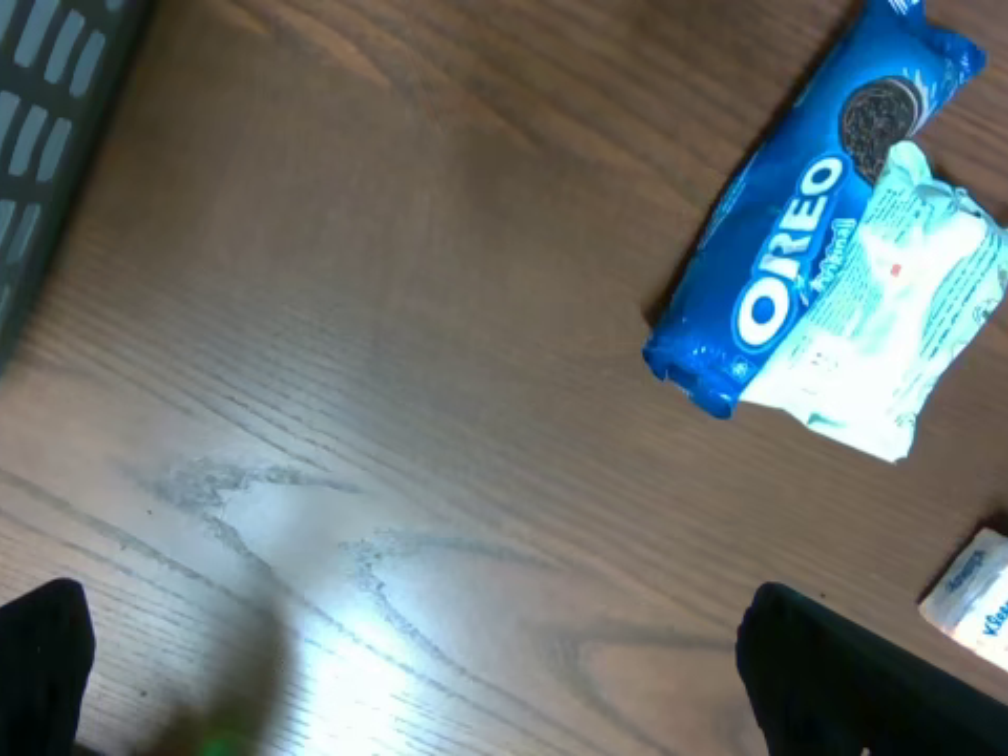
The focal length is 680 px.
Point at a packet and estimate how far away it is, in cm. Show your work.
Pixel: (901, 64)
Edge pixels: (751, 162), (852, 233)
Span in the image = √((852 − 751)² + (233 − 162)²) = 123 px
Real span ≈ 5.2 cm
Distance from the camera = focal length × real span ÷ span in the image = 680 × 5.2 ÷ 123 = 28.7 cm
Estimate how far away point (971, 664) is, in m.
0.352
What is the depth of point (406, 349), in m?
0.331
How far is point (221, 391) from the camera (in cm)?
33.4
